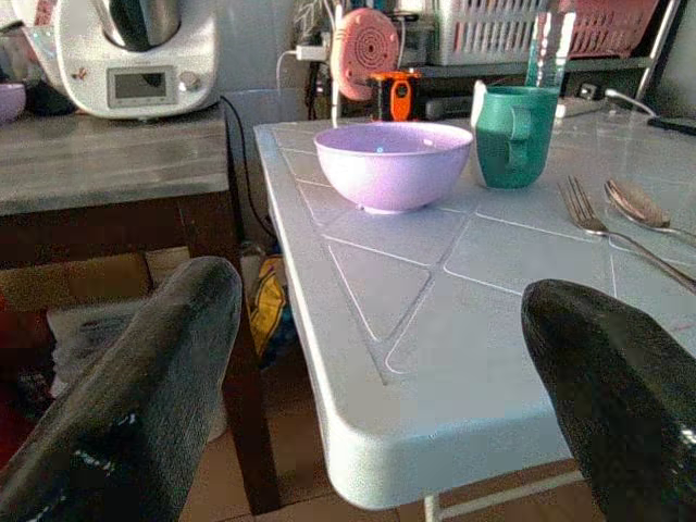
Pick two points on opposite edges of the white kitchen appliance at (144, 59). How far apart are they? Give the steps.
Real size: about 28.4 cm
Edge pixels: (58, 59), (218, 59)
Size in pixels = 218 - 58 = 160 px
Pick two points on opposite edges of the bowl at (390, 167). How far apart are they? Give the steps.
Real size: about 11.9 cm
Edge pixels: (322, 167), (463, 167)
Size in pixels = 463 - 322 = 141 px
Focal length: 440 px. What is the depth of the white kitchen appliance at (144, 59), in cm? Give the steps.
Depth = focal length * real size / size in pixels = 440 * 28.4 / 160 = 78.1 cm
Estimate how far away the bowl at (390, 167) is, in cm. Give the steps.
Depth = focal length * real size / size in pixels = 440 * 11.9 / 141 = 37.1 cm
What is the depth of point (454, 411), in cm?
19.1
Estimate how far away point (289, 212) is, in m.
0.41
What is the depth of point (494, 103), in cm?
40.1
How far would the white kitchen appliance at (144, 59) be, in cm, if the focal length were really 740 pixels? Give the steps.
Depth = focal length * real size / size in pixels = 740 * 28.4 / 160 = 131.3 cm
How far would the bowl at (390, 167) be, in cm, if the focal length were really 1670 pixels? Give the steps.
Depth = focal length * real size / size in pixels = 1670 * 11.9 / 141 = 140.9 cm
